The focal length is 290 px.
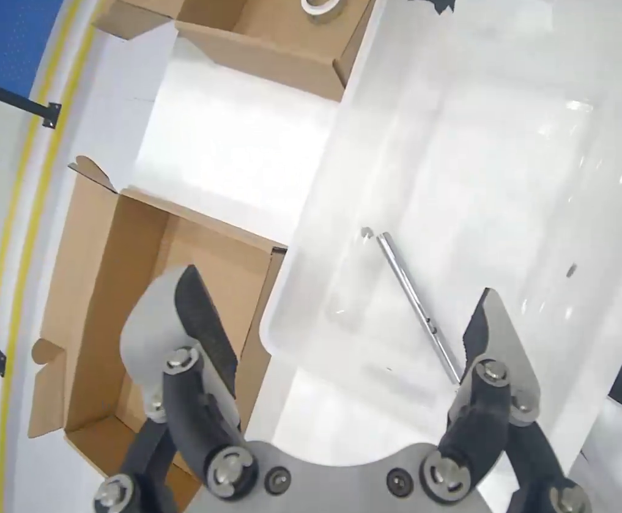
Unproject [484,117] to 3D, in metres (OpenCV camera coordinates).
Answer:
(0.154, -0.124, 0.258)

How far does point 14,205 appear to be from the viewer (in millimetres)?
1444

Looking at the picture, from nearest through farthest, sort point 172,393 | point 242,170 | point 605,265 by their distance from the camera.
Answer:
point 172,393 → point 605,265 → point 242,170

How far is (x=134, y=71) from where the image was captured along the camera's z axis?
4.271ft

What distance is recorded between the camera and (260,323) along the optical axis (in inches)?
11.30

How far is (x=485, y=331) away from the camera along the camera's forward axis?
0.099m

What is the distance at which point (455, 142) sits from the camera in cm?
26.5

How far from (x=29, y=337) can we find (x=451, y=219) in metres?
2.005

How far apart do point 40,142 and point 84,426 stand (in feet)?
5.544

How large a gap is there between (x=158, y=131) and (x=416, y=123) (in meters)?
0.332

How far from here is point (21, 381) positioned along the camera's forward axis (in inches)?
56.88

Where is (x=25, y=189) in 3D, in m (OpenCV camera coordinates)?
(-1.426, -0.339, 1.445)

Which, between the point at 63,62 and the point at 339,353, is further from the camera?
the point at 63,62

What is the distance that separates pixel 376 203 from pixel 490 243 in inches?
4.21

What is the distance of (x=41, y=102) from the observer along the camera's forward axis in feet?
4.562

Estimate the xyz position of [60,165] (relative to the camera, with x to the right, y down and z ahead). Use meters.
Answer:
(-1.222, -0.446, 1.437)

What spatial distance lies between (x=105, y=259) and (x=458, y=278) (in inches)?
15.12

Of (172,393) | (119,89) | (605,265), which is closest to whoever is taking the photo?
(172,393)

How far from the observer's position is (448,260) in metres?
0.258

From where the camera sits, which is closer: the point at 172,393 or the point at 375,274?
the point at 172,393

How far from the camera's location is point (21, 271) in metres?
1.484

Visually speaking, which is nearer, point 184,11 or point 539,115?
point 539,115

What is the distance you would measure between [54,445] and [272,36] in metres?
1.974
